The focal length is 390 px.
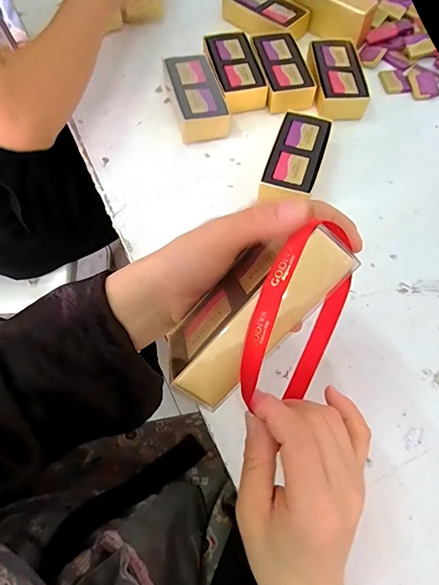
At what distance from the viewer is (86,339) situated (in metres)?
0.268

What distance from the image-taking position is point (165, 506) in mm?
394

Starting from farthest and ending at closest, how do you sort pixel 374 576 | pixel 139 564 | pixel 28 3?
pixel 28 3 > pixel 139 564 > pixel 374 576

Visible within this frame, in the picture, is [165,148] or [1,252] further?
[1,252]

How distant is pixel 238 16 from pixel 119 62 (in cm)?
18.3

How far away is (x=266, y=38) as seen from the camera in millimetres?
522

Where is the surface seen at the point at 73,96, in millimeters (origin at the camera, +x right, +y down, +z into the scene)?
(-155, -207, 417)

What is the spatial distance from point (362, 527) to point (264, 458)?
5.92 inches

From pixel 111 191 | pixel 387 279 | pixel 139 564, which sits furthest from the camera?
pixel 111 191

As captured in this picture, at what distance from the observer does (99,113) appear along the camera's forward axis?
49.4 cm

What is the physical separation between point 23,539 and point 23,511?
0.099ft

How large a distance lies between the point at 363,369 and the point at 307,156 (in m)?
0.230

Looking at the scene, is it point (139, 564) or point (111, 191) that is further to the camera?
point (111, 191)

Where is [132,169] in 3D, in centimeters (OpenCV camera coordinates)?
(-10.1, -14.3, 45.8)

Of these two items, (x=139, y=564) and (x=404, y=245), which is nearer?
(x=139, y=564)

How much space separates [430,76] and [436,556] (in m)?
0.554

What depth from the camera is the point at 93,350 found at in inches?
10.64

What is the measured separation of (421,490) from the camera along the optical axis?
1.026ft

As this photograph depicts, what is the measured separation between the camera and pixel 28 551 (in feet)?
1.192

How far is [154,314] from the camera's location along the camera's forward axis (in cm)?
26.0

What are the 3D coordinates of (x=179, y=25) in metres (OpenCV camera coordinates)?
(-0.060, -0.399, 0.590)

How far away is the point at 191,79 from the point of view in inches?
18.77

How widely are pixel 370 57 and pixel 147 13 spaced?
32.6 centimetres
